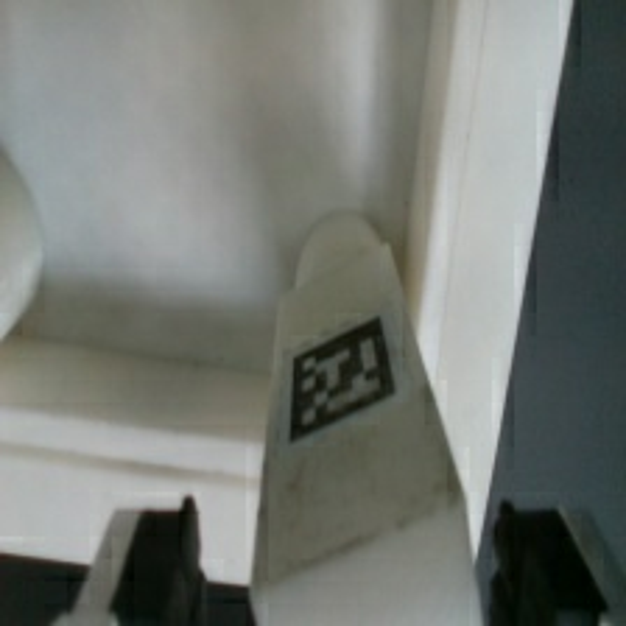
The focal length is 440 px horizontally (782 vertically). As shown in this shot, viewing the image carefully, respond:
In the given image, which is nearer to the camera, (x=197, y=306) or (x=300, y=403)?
(x=300, y=403)

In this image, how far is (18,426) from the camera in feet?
0.43

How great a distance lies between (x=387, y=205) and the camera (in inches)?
5.63

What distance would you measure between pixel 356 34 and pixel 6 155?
111 millimetres

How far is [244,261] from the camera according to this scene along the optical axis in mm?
147

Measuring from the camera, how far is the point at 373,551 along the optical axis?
0.06 metres

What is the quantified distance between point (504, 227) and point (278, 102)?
0.226ft

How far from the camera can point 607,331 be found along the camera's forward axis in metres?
0.16

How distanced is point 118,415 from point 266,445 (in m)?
0.07

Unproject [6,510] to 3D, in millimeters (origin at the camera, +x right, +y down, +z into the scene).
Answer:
(-95, 35, 135)

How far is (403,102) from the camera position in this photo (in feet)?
0.45

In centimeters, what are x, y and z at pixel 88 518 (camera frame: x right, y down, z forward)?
(-7.1, 3.6, 13.7)

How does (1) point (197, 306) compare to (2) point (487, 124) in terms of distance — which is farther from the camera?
(1) point (197, 306)

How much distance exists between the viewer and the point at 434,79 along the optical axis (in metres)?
0.12

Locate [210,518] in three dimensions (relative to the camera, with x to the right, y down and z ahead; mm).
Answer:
(-33, 37, 136)

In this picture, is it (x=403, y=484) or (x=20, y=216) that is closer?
(x=403, y=484)

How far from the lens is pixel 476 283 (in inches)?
4.78

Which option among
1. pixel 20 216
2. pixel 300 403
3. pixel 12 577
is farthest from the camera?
pixel 12 577

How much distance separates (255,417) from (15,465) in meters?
0.07

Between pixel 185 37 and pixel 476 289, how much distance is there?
9.4cm

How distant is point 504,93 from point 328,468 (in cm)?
7.4

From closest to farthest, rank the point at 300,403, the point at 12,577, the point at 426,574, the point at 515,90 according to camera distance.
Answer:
1. the point at 426,574
2. the point at 300,403
3. the point at 515,90
4. the point at 12,577

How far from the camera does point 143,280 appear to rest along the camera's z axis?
0.484 feet
